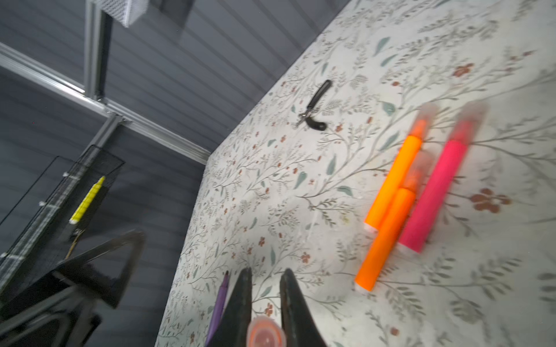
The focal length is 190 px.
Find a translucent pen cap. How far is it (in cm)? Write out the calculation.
Location: (264, 333)
Edge pixels: (247, 331), (283, 331)
Size in the image = 283 - 247 = 36 px
Real size ~ 1.1 cm
Distance = focal length * real size / size in the image = 190 * 1.1 / 36 = 5.8 cm
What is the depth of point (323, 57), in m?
0.418
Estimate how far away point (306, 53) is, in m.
0.494
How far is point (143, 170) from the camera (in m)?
0.743
